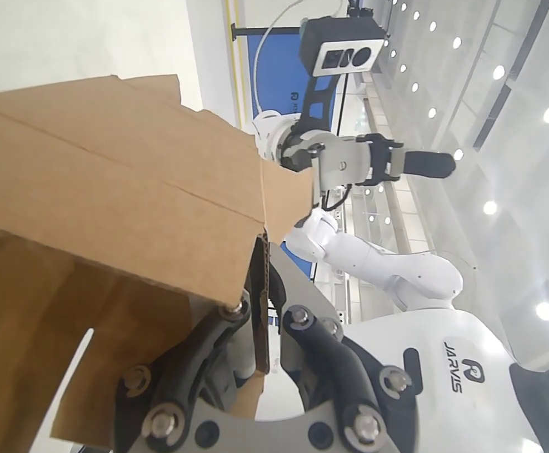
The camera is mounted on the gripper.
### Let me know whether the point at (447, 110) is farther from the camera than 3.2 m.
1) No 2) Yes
2

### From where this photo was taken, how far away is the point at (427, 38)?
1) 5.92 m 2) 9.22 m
1

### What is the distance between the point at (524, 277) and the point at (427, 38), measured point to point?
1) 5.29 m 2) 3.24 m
1

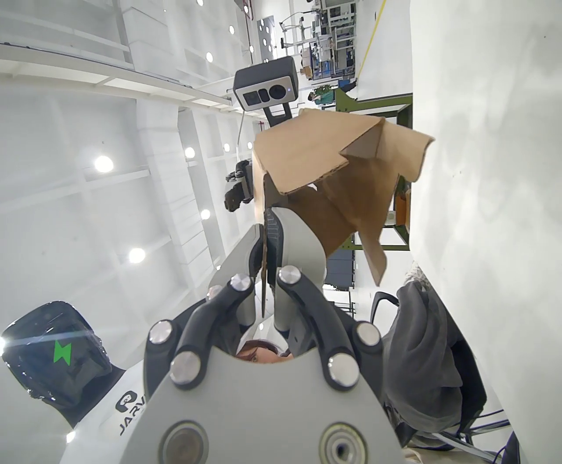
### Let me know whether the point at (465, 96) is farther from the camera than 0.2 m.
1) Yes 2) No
1

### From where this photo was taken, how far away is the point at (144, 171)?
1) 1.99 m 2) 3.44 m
2

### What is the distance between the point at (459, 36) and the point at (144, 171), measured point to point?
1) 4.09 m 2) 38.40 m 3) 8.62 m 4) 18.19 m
1

